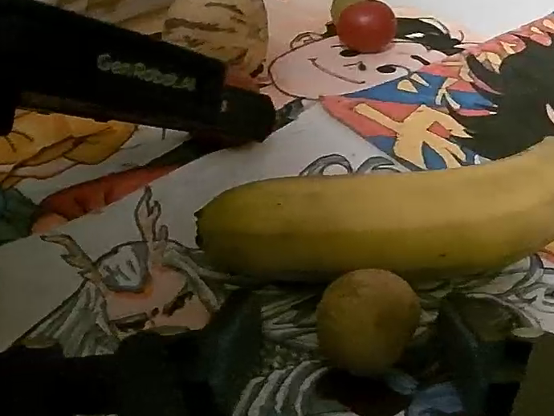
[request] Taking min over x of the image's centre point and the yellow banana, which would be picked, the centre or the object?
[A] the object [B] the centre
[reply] B
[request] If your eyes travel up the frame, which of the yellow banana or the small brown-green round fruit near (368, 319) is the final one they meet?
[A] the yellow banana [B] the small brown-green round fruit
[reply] A
